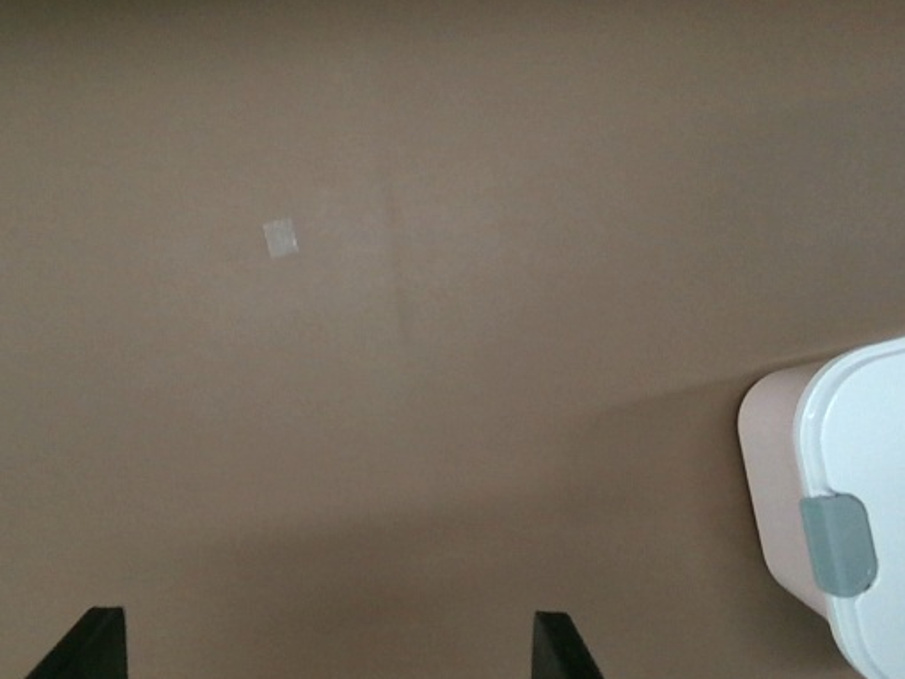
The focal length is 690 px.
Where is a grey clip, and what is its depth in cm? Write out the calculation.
Position in the image: (838, 528)
Edges: (830, 497), (851, 596)
Size in pixels = sqrt((851 - 830)^2 + (596 - 497)^2) = 101 px
Physical size: about 6.5 cm
Distance = focal length * physical size / size in pixels = 690 * 6.5 / 101 = 44.4 cm
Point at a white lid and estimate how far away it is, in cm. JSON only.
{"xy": [864, 429], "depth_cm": 43.8}
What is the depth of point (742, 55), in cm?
56.9
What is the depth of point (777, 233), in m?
0.575
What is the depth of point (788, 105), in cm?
57.1
